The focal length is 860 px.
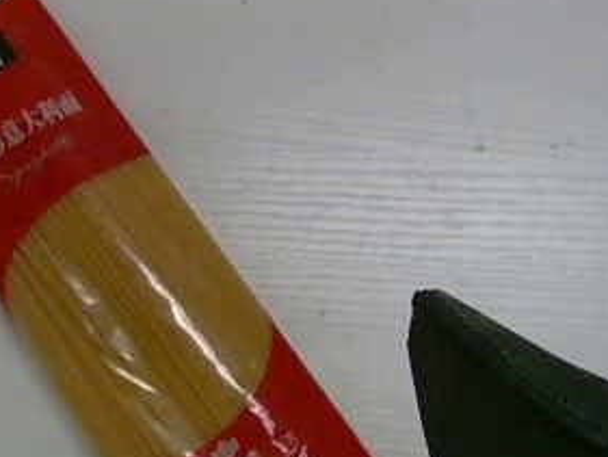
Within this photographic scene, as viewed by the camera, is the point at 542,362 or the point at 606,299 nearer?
the point at 542,362

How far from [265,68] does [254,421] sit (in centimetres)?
15.6

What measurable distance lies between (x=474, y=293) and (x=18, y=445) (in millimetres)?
192

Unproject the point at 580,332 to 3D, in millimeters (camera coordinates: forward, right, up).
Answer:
(354, 108, -41)

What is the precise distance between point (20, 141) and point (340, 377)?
0.522 ft

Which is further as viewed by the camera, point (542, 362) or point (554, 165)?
point (554, 165)

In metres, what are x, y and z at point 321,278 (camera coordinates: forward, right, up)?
(0.355, 0.006, -0.020)

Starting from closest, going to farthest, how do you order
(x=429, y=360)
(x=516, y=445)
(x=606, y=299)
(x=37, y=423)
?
(x=516, y=445), (x=429, y=360), (x=37, y=423), (x=606, y=299)

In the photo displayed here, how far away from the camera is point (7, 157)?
1.092 feet

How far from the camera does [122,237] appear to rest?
328 mm

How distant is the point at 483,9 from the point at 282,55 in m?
0.092

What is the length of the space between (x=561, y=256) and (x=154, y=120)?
179 millimetres

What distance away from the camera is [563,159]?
374mm

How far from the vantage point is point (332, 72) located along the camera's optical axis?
0.381 metres

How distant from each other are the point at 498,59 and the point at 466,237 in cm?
8.3

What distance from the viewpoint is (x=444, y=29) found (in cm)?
38.8

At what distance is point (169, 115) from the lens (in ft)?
1.218

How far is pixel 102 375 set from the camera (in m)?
0.314

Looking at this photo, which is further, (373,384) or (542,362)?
(373,384)

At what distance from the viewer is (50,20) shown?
36.6 centimetres

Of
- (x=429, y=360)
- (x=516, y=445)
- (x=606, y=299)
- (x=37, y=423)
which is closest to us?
(x=516, y=445)

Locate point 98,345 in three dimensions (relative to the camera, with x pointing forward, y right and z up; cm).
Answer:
(31.6, -7.7, -4.4)

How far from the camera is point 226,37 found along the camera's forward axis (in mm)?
383
